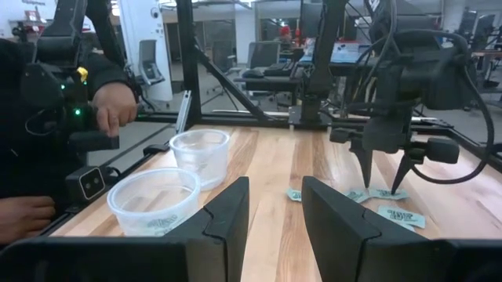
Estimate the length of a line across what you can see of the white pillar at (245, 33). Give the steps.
Real size ≈ 31.3 cm
Endpoints: (235, 33), (256, 33)
Size in pixels = 256 − 235 = 21 px
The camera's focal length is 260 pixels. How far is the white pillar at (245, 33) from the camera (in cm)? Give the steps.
Distance = focal length × real size ÷ size in pixels = 260 × 31.3 ÷ 21 = 387.5 cm
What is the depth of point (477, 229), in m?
0.348
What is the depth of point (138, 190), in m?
0.331
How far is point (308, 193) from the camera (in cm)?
9.2
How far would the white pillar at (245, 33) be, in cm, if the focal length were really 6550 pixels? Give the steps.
Distance = focal length × real size ÷ size in pixels = 6550 × 31.3 ÷ 21 = 9762.6 cm
